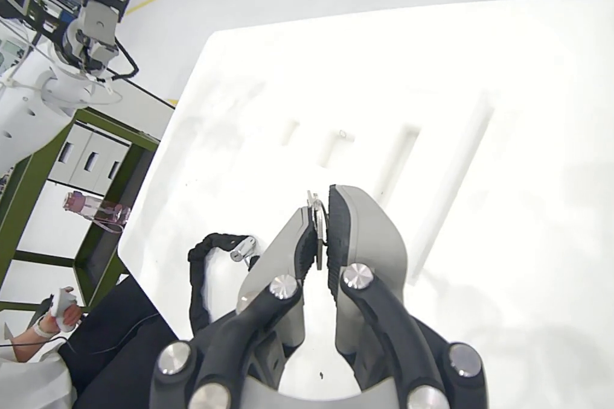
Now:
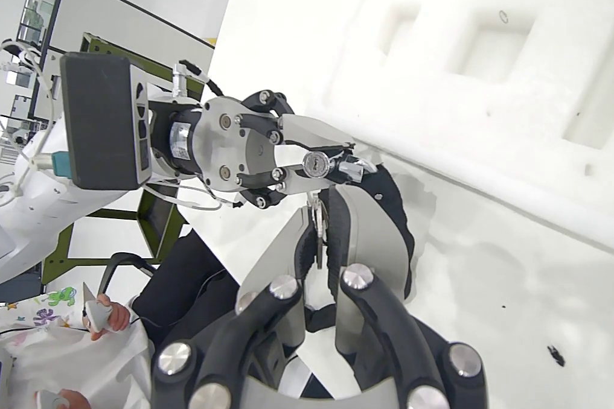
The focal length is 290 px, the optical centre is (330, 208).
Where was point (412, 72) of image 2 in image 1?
[295, 161]
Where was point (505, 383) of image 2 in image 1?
[346, 375]
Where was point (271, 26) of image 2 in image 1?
[216, 111]
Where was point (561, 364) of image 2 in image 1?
hidden
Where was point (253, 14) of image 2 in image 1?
[204, 99]
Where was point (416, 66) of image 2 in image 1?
[298, 157]
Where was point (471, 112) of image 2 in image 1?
[324, 189]
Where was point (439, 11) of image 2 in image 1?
[312, 124]
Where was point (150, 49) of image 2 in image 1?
[113, 105]
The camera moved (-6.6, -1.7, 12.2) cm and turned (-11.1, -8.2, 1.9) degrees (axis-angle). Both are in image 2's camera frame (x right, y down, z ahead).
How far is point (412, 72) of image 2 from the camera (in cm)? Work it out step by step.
Match in image 1: (295, 161)
Lens distortion: small
Without the rotation = (295, 161) rotated by (11.1, 8.2, -1.9) degrees = (334, 102)
Parallax in x = 334 - 412 = -78 px
Pixels from centre = 334 - 330 = 4 px
Depth = (focal length × move right - pixels from centre × move ahead) / parallax = (290 × (-6.6) - 4 × 12.2) / (-78) = (-1914 - 48.8) / (-78) = -1962.8 / (-78) = 25.2 cm
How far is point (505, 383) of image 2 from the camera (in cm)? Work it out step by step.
Match in image 1: (346, 375)
Lens distortion: too large to triangulate
Depth ≈ 21.3 cm
